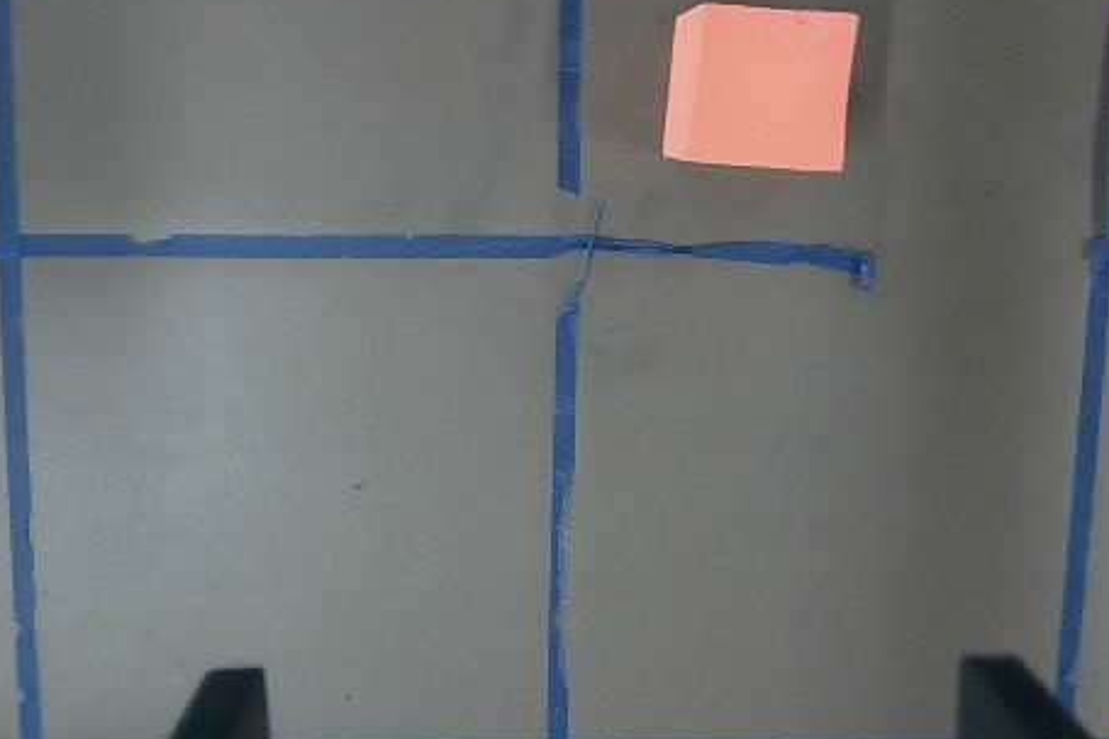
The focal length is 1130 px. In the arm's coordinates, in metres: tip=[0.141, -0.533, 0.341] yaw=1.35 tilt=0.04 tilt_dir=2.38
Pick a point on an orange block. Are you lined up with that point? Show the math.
Orange block: at (756, 81)
Spot straight below the gripper: (540, 360)
Gap right in the image ≈ 0.081 m
Gap up in the image ≈ 0.113 m
Image right, in the arm's axes = (cos(yaw), sin(yaw)) = (cos(1.35), sin(1.35)) = (0.219, 0.976)
Image up, in the arm's axes = (-sin(yaw), cos(yaw)) = (-0.976, 0.219)
Move = gap right × image right + gap up × image up = 0.081 × (0.219, 0.976) + 0.113 × (-0.976, 0.219) = (-0.093, 0.104) m
Target = tip + move = (0.141, -0.533) + (-0.093, 0.104) = (0.048, -0.429) m
Distance to move = √((-0.093)² + 0.104²) = 0.140 m
Lined up (within 0.02 m)? 0.140 ≥ 0.02, so no
